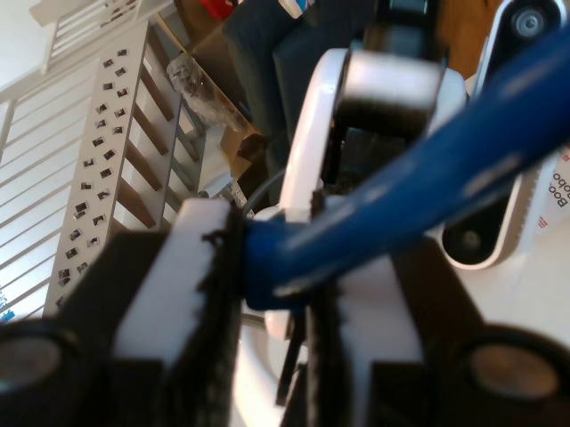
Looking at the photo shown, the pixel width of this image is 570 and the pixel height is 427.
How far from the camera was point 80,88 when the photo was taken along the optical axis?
3.746 m

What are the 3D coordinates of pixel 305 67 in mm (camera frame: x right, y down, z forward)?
(55, -586, 2203)

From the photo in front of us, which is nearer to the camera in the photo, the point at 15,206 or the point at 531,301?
the point at 531,301

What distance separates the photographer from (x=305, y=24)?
2.140 metres

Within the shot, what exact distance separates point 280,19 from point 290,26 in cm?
5.6

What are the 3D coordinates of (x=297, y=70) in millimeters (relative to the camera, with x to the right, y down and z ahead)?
(22, -570, 2195)

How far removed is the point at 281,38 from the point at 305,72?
16.7cm

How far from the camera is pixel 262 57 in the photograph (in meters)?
2.140

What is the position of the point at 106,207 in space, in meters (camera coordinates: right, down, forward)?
(-1.098, -0.023, 3.234)

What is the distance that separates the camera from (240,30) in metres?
2.088

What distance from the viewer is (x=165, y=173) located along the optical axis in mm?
4041

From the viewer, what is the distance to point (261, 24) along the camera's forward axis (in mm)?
2080

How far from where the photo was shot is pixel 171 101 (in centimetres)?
401.1

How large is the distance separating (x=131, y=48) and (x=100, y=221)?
4.068ft

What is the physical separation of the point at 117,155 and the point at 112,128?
7.66 inches

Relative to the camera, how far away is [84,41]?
367.7 centimetres

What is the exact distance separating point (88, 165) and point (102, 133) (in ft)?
0.744

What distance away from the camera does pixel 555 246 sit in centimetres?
146.3

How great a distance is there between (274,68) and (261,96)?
0.169 metres
